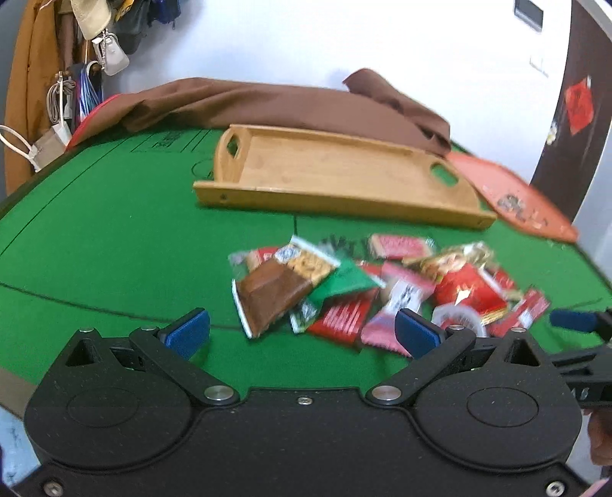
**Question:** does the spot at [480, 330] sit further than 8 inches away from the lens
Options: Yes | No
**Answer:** No

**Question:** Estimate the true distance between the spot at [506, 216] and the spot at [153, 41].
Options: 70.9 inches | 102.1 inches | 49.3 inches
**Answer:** 49.3 inches

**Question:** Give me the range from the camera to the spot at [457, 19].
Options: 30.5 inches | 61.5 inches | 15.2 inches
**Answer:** 30.5 inches

